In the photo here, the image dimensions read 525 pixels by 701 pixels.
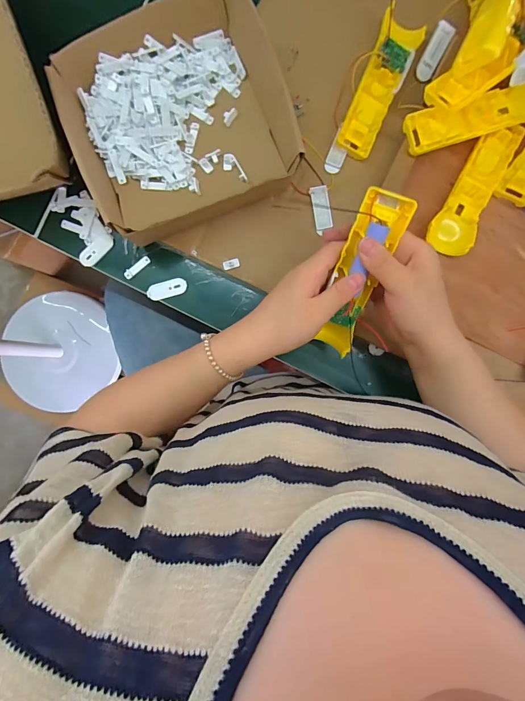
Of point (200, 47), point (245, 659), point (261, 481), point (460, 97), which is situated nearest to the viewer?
point (245, 659)

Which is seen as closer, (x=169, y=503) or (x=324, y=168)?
(x=169, y=503)

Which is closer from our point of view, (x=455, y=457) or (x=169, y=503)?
(x=169, y=503)

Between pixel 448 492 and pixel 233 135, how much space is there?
0.428 metres

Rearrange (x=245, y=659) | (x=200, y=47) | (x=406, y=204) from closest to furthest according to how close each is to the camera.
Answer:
1. (x=245, y=659)
2. (x=406, y=204)
3. (x=200, y=47)

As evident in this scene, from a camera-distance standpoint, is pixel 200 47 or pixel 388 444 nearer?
pixel 388 444

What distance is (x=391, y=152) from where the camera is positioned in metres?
0.425

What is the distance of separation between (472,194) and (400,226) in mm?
171

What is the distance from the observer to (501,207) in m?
0.406

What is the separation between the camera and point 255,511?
0.198 metres

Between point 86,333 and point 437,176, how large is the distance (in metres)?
1.000

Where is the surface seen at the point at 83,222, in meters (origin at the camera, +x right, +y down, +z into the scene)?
(-0.226, -0.161, 0.444)

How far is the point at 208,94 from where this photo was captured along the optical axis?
1.378 ft

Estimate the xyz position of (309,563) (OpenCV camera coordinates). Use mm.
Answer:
(24, 106, 176)

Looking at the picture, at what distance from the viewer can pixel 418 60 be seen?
0.412 metres

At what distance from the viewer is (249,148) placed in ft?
1.363

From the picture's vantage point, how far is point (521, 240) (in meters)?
0.414

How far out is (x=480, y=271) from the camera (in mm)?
417

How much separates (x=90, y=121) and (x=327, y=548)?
48.9 cm

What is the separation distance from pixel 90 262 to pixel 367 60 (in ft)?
1.342

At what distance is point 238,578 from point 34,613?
91mm

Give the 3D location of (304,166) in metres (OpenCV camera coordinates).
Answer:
(0.051, -0.225, 0.430)

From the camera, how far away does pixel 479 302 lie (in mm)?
420
